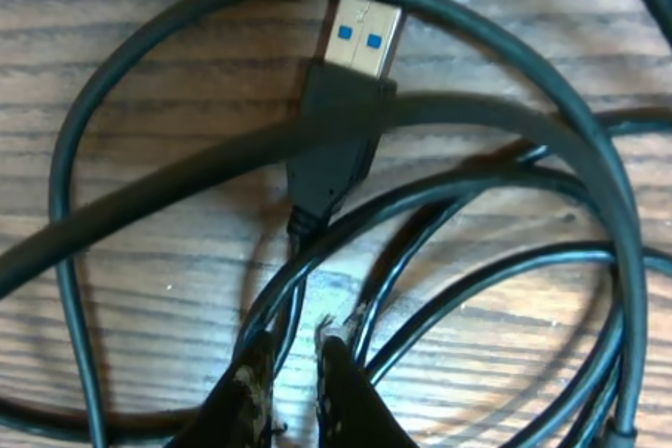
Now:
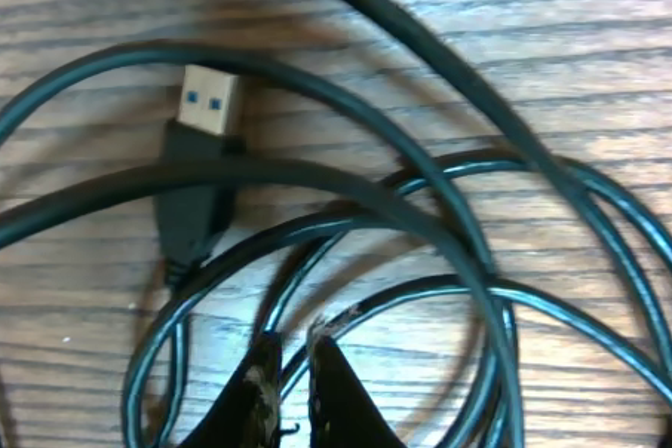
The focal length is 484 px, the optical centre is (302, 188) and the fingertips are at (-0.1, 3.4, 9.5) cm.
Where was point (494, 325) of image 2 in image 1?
[636, 300]
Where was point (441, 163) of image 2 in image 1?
[602, 121]
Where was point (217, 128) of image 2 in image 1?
[374, 69]
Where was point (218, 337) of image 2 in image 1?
[327, 293]
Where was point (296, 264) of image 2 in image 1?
[420, 224]
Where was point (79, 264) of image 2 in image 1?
[192, 211]
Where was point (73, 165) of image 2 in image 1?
[197, 104]
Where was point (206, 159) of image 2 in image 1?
[359, 104]
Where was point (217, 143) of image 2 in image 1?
[372, 86]
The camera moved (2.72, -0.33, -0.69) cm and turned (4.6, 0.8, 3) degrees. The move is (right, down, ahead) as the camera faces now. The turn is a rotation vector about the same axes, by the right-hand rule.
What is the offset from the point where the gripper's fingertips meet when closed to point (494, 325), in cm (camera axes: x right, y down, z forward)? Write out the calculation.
Match in image 1: (636, 300)
Lens distortion: small
Without the rotation = (636, 300) rotated by (-4.6, -0.8, -3) degrees = (639, 323)
Shift in x = 639 - 494 = 145 px
Pixels from centre = 639 - 302 = 337 px
Depth = (focal length * move right - pixels from centre * move ahead) / shift = (484 * 2.72 - 337 * (-0.69)) / 145 = (1316.48 - (-232.53)) / 145 = 1549.01 / 145 = 10.7 cm
Right of the camera = (x - centre x) * depth / focal length = (494 - 302) * 10.7 / 484 = 4.2 cm
Down from the camera = (y - centre y) * depth / focal length = (325 - 188) * 10.7 / 484 = 3.0 cm
Offset = (right, down, depth) - fingertips = (4.2, 3.0, 10.7) - (-0.1, 3.4, 9.5) = (4.3, -0.4, 1.2) cm
Between the fingers? maybe
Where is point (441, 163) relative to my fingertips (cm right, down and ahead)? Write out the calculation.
Match in image 1: (602, 121)
Lens distortion: small
Without the rotation = (602, 121) rotated by (-4.6, -0.8, -3) degrees = (587, 146)
Shift in x = 587 - 441 = 146 px
Pixels from centre = 587 - 302 = 285 px
Depth = (focal length * move right - pixels from centre * move ahead) / shift = (484 * 2.72 - 285 * (-0.69)) / 146 = (1316.48 - (-196.65)) / 146 = 1513.13 / 146 = 10.4 cm
Right of the camera = (x - centre x) * depth / focal length = (441 - 302) * 10.4 / 484 = 3.0 cm
Down from the camera = (y - centre y) * depth / focal length = (163 - 188) * 10.4 / 484 = -0.5 cm
Offset = (right, down, depth) - fingertips = (3.0, -0.5, 10.4) - (-0.1, 3.4, 9.5) = (3.1, -3.9, 0.9) cm
Between the fingers? no
